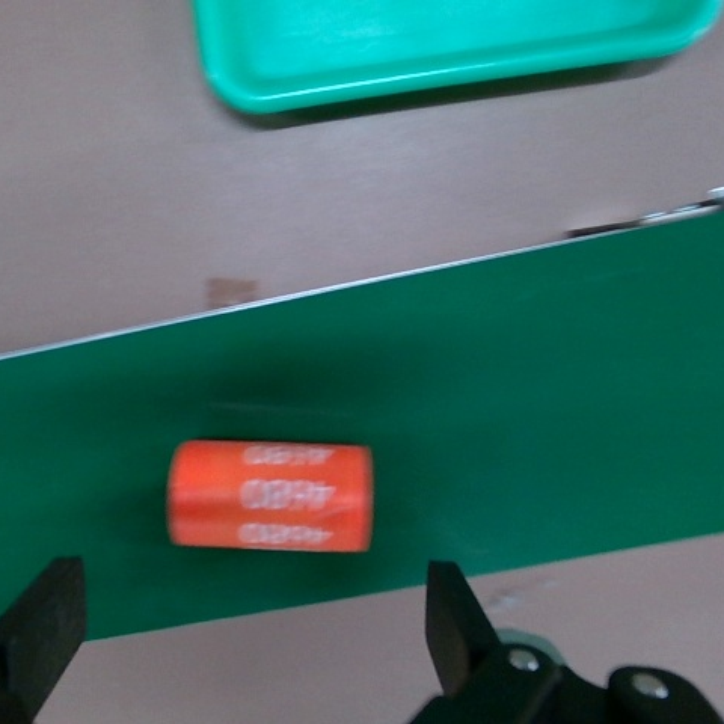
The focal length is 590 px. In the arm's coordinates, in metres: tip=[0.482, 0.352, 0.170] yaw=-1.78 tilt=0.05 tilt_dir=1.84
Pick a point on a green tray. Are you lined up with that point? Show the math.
Green tray: at (273, 53)
Spot straight below the gripper: (276, 504)
Gap right in the picture: about -0.006 m
Gap up in the picture: about 0.202 m
Picture right, in the arm's axes = (cos(yaw), sin(yaw)) = (cos(-1.78), sin(-1.78)) = (-0.208, -0.978)
Picture up, in the arm's axes = (-sin(yaw), cos(yaw)) = (0.978, -0.208)
Move = gap right * picture right + gap up * picture up = -0.006 * (-0.208, -0.978) + 0.202 * (0.978, -0.208) = (0.199, -0.036) m
Goal = tip + move = (0.482, 0.352) + (0.199, -0.036) = (0.681, 0.316) m
Length of the move = sqrt(0.199^2 + (-0.036)^2) = 0.202 m
Lined up (within 0.02 m)? 0.202 >= 0.02, so no
